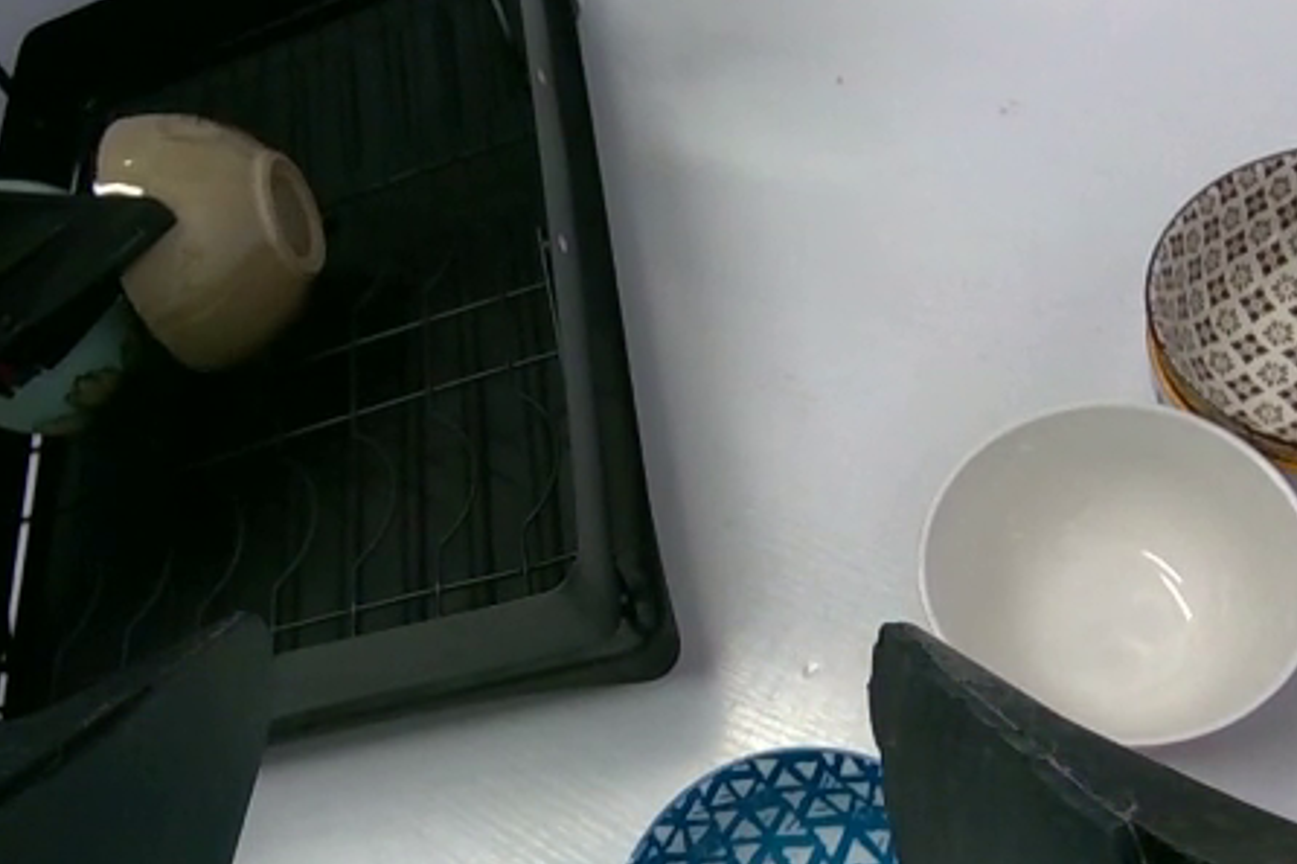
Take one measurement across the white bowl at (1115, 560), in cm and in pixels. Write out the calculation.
Physical size: about 11.4 cm
Opposite edges: (967, 462), (1295, 667)
Size in pixels = sqrt((1295 - 967)^2 + (667 - 462)^2) = 387 px
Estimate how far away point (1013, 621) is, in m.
0.41
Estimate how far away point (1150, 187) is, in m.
0.47
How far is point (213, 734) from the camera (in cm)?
12.8
